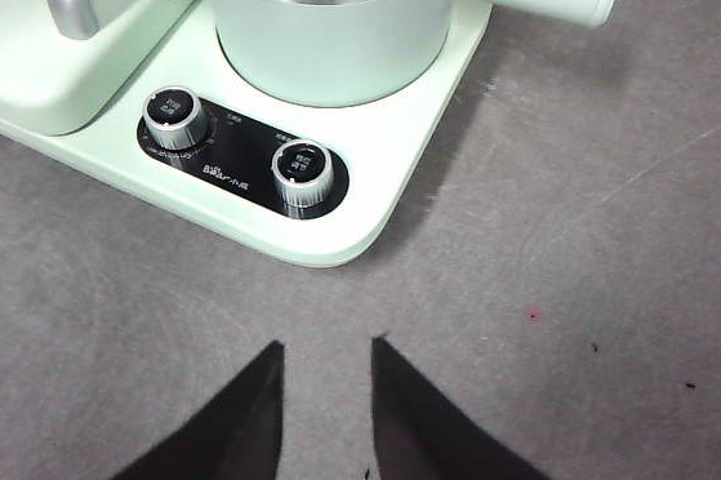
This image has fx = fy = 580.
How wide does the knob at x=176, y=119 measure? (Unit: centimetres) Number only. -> 3.3
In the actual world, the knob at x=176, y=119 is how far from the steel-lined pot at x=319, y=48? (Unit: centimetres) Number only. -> 9.0
